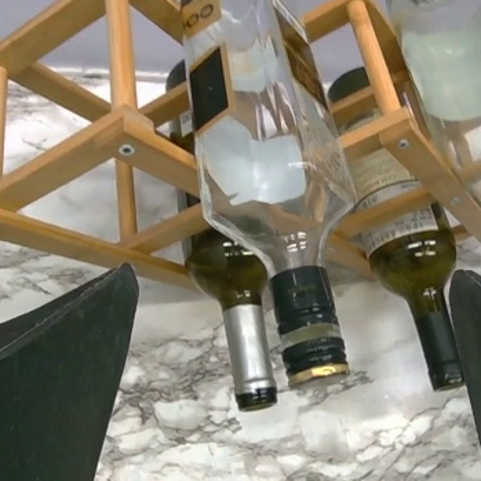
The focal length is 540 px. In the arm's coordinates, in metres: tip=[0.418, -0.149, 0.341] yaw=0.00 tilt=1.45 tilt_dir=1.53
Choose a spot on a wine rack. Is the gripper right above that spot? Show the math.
Wine rack: pixel (121, 132)
Where the gripper would land: (192, 457)
Offset right in the image ~ -0.065 m
Offset up in the image ~ 0.103 m
Image right, in the arm's axes = (cos(yaw), sin(yaw)) = (cos(0.00), sin(0.00)) = (1.000, 0.000)
Image up, in the arm's axes = (-sin(yaw), cos(yaw)) = (0.000, 1.000)
Move = offset right * image right + offset up * image up = -0.065 * (1.000, 0.000) + 0.103 * (0.000, 1.000) = (-0.065, 0.103) m
Target = tip + move = (0.418, -0.149) + (-0.065, 0.103) = (0.353, -0.046) m
Distance to move = sqrt((-0.065)**2 + 0.103**2) = 0.122 m
Lined up (within 0.02 m)? 0.122 >= 0.02, so no
